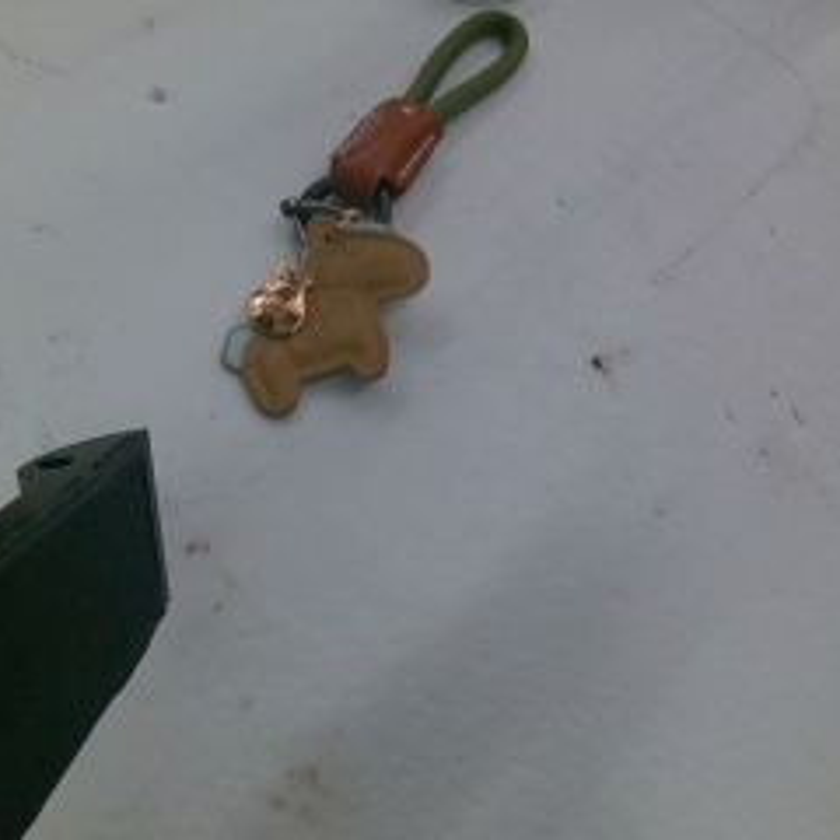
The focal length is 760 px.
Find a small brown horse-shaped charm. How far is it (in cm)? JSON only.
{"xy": [316, 341], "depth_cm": 19.0}
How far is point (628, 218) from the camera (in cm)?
23.6
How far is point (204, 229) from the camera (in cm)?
21.0
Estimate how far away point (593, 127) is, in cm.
25.3
